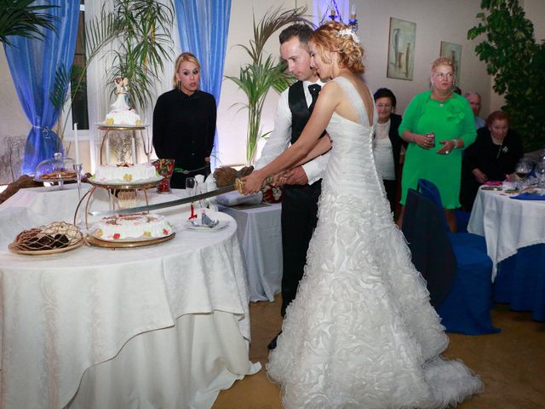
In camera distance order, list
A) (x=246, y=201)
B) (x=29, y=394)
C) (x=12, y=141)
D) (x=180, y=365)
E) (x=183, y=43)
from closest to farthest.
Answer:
(x=29, y=394) < (x=180, y=365) < (x=246, y=201) < (x=12, y=141) < (x=183, y=43)

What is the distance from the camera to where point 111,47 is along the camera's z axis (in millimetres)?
5602

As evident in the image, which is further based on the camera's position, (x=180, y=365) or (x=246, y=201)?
(x=246, y=201)

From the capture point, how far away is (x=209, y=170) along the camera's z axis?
14.2 feet

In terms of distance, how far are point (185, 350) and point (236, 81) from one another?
14.1 ft

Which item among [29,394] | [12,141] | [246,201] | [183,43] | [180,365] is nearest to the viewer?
[29,394]

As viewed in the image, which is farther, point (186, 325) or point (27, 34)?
point (27, 34)

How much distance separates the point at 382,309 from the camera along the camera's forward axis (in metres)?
2.45

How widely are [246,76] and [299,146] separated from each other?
4309 millimetres

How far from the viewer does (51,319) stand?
209 cm

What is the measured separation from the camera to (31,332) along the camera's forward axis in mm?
2086

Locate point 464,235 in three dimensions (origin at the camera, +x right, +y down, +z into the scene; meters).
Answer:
(1.41, 0.23, 4.09)

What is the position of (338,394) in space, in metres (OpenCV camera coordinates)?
(0.29, 0.83, 2.42)

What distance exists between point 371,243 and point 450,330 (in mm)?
1439

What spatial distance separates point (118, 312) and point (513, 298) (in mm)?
2837

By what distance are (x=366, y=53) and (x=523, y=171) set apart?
3.64 meters

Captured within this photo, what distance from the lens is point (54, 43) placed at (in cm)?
507

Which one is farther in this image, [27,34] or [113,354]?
[27,34]

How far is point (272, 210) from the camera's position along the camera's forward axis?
162 inches

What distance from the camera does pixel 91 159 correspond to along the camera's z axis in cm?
560

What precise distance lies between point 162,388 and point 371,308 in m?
0.98

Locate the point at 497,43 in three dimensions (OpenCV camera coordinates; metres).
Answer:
(2.76, -1.98, 6.82)

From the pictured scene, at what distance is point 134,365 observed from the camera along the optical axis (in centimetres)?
237
